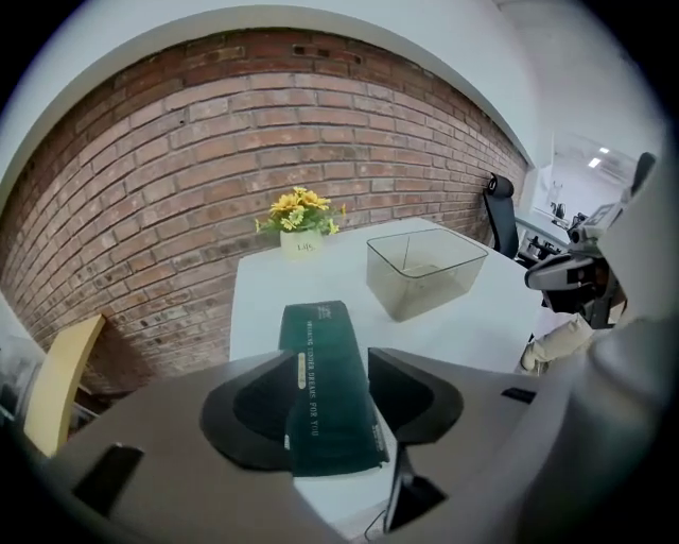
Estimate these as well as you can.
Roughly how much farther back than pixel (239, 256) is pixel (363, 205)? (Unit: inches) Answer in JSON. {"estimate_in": 3.9}
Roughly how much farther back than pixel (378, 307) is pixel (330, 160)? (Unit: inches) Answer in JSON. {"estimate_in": 6.5}
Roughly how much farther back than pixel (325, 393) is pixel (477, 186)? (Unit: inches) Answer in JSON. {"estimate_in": 28.6}
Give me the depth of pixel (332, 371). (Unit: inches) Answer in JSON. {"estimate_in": 4.9}
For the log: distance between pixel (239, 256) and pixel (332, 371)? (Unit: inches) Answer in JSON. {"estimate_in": 19.5}
